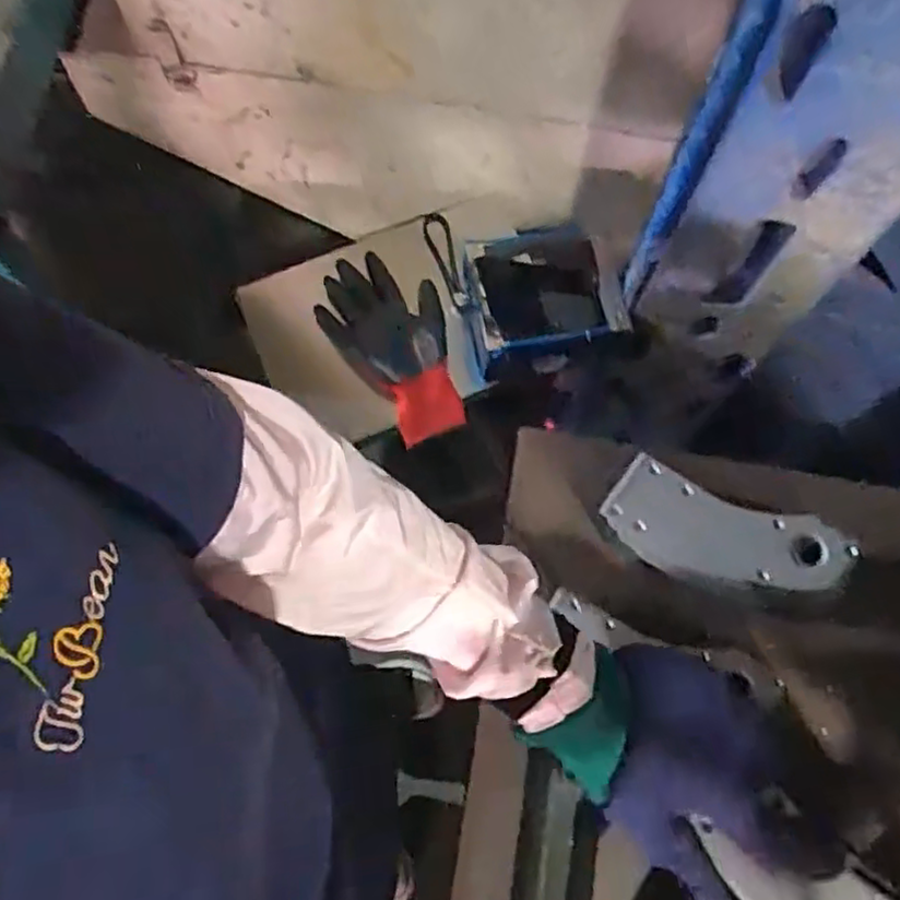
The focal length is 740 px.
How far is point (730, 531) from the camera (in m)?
0.565
